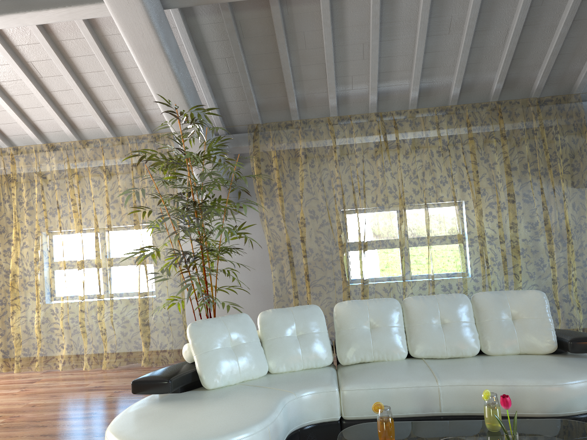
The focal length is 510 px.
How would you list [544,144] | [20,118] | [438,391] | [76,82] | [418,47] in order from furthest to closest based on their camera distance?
[544,144], [20,118], [76,82], [418,47], [438,391]

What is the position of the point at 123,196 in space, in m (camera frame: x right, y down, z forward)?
(-4.47, -0.61, 13.38)

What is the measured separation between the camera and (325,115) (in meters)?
5.67

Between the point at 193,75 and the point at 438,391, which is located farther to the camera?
the point at 193,75

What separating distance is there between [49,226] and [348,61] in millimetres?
11581

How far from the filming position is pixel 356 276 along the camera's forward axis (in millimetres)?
11306

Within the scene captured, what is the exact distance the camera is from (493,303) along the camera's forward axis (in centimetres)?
348

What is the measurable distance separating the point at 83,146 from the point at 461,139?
9.58 metres

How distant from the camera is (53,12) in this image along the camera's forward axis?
4.11 metres

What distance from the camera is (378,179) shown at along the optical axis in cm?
1078

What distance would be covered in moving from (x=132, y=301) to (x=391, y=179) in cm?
725

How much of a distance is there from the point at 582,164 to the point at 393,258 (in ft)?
13.8

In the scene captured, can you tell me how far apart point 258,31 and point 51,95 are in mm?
2351

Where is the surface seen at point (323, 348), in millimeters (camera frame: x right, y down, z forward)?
(200, 873, 3450)

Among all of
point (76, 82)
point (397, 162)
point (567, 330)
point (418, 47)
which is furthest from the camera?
point (397, 162)

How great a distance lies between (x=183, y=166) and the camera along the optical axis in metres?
4.30

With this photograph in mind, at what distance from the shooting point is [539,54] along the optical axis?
495cm

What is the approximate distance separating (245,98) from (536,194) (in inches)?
296

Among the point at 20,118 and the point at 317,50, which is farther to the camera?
the point at 20,118

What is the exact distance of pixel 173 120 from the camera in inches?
177

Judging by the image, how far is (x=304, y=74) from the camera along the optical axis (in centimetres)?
512

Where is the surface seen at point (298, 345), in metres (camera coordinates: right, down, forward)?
(0.04, 0.84, 3.42)

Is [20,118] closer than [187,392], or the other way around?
[187,392]
